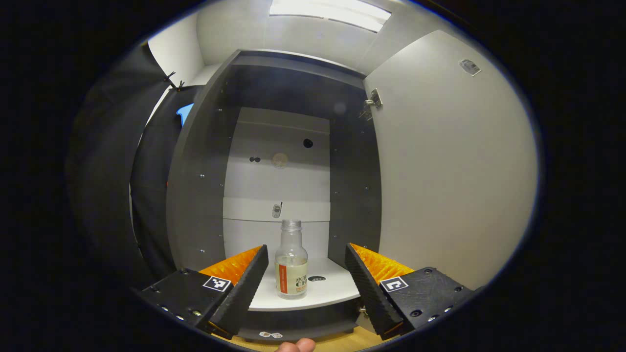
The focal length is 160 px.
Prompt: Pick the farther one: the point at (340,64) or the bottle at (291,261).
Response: The point at (340,64) is the more distant one.

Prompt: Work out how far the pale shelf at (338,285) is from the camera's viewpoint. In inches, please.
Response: Looks like 11.2 in.

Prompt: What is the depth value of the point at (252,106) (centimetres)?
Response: I'd say 46.6 cm.

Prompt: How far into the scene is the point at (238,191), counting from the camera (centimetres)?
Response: The camera is 42.2 cm from the point at (238,191).

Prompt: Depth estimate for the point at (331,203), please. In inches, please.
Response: It's about 19.2 in away.

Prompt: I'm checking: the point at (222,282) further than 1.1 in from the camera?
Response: yes

